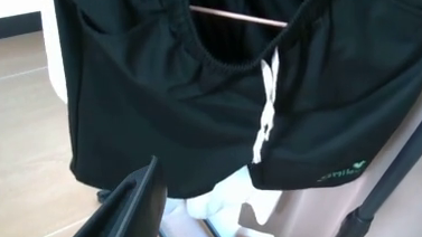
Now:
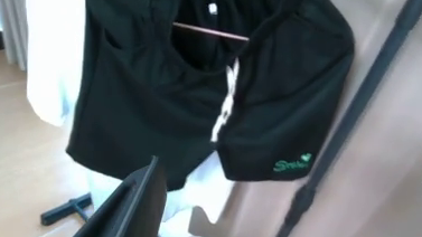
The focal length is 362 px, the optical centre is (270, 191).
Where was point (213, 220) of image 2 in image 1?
[261, 220]
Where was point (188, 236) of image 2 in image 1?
[238, 228]
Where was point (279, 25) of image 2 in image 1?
out of view
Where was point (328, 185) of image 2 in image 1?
[396, 197]
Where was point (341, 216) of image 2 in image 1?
[410, 236]
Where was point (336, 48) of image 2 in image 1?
out of view
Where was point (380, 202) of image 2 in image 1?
out of view
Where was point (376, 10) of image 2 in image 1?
out of view
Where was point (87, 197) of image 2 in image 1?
hidden
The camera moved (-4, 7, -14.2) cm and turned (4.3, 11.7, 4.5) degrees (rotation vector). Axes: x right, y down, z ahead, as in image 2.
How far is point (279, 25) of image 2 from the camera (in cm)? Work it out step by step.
Same point in image 1: out of view, so can't triangulate
Estimated depth ≈ 59.5 cm
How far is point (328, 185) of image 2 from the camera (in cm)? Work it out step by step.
Same point in image 1: (396, 197)
Lens distortion: small
With the camera's turn undone = (396, 197) rotated by (-4.3, -11.7, -4.5) degrees = (319, 217)
Parallax in y = 217 − 185 = 32 px
Pixels from centre = 217 − 191 = 26 px
Depth = (focal length × move down − pixels from centre × move ahead) ÷ parallax = (362 × 7 − 26 × (-14.2)) ÷ 32 = (2534 − (-369.2)) ÷ 32 = 2903.2 ÷ 32 = 90.7 cm
